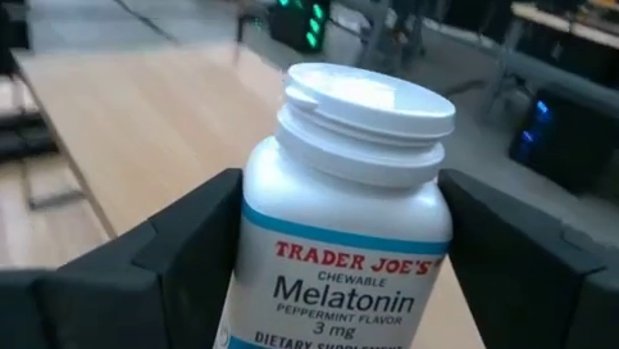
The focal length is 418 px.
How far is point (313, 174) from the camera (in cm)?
8.8
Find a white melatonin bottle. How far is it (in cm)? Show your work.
Position in the image: (344, 229)
Opposite edges: (242, 203), (450, 239)
Size in the image = √((450 − 242)² + (239 − 203)²) = 211 px
Physical size ≈ 4.6 cm
Distance = focal length × physical size ÷ size in the image = 418 × 4.6 ÷ 211 = 9.1 cm
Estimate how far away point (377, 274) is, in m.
0.09
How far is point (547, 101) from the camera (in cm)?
228.5
